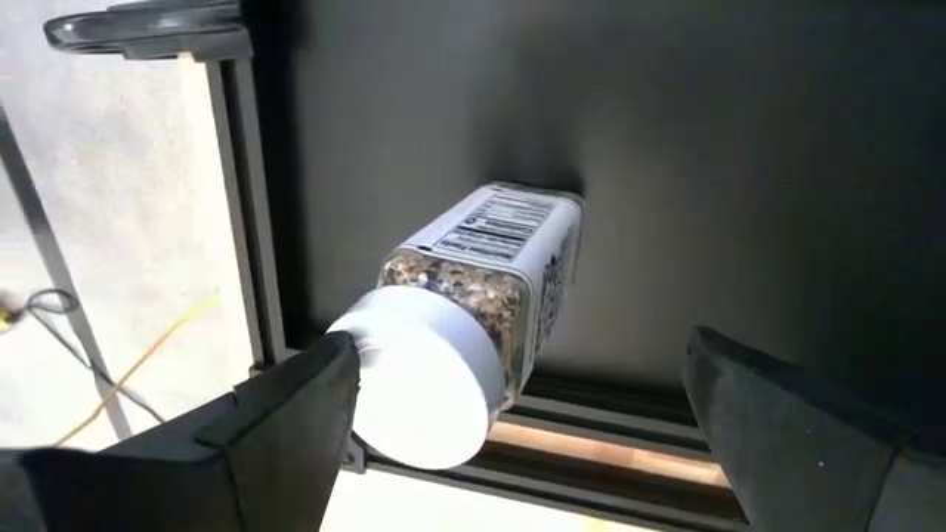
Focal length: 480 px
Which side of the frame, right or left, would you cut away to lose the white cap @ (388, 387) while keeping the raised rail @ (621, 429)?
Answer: left
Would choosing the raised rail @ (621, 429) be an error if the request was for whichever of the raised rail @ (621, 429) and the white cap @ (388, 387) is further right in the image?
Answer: no
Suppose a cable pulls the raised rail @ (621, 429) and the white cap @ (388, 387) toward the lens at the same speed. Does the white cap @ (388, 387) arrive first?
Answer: yes
